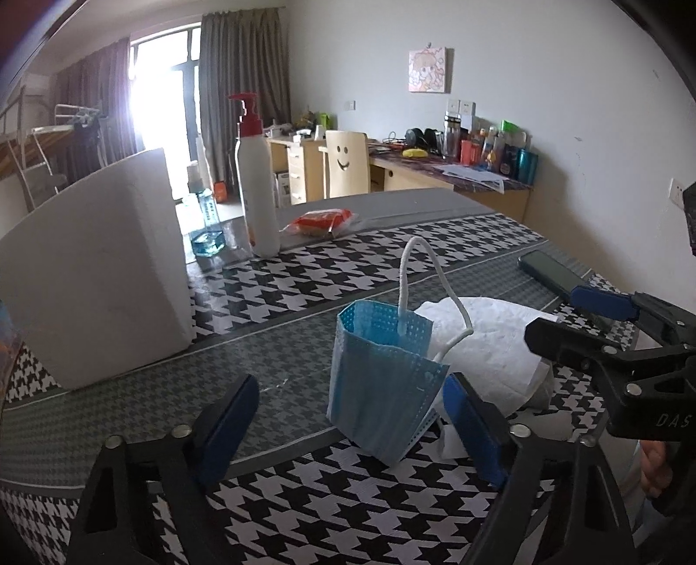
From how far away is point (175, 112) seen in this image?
215.5 centimetres

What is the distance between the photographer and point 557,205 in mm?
791

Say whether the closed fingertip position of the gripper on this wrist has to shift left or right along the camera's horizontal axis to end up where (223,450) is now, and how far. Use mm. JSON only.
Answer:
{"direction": "left", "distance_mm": 41}

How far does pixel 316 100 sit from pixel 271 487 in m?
2.968

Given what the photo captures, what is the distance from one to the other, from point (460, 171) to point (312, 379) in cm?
88.1

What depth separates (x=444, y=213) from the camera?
435 millimetres

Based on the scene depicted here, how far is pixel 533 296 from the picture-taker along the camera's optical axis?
0.836ft

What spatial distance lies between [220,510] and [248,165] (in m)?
0.290

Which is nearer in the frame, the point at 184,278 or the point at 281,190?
the point at 184,278

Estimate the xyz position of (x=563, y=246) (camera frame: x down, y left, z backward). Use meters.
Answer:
(-0.233, -0.877, -0.823)

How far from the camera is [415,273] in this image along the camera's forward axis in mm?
280

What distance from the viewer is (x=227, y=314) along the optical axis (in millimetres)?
227

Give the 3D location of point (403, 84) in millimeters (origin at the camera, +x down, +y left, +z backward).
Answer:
(-1323, -326, -1199)

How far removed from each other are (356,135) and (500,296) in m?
0.896

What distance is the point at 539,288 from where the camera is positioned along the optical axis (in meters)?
0.266

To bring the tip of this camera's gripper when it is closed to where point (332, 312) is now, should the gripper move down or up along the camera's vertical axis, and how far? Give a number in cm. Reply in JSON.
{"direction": "up", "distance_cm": 2.7}

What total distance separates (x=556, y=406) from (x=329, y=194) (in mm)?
1366

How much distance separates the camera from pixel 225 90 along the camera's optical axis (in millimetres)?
2220

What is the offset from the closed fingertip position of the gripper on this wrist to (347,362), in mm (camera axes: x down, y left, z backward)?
(-13, 1, 32)

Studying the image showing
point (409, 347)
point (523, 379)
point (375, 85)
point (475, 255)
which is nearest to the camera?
point (409, 347)

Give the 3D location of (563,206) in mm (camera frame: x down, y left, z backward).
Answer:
(-386, -853, -764)

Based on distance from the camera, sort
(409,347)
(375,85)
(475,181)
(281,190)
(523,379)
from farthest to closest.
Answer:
(281,190) → (375,85) → (475,181) → (523,379) → (409,347)

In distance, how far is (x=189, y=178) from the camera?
0.252 meters

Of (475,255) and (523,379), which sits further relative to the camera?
(475,255)

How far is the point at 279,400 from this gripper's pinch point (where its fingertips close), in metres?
0.063

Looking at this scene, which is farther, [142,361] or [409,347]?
[142,361]

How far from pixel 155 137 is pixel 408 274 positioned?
3.753 metres
